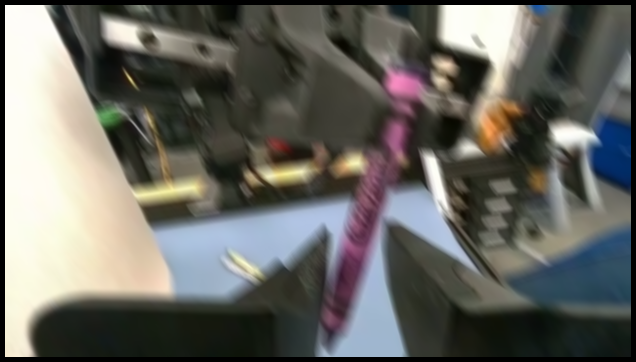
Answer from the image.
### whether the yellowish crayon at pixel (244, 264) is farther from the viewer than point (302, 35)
yes

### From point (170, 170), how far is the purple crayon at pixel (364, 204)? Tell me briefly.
~2683 millimetres

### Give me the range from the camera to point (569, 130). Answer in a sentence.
That's 905 millimetres.

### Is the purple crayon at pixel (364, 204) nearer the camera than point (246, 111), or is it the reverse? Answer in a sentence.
The nearer one is the purple crayon at pixel (364, 204).

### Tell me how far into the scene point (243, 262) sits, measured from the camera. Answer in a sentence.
The depth is 489 millimetres.

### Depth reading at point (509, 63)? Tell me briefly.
2647 millimetres or so.

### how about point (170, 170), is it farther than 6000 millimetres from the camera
no

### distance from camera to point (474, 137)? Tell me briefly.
Estimated at 1439 millimetres.

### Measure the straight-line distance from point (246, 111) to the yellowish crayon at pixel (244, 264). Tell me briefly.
Somewhere around 396 millimetres.

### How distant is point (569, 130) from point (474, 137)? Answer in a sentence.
That's roughly 538 millimetres.

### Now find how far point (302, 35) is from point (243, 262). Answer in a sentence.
The distance is about 430 millimetres.

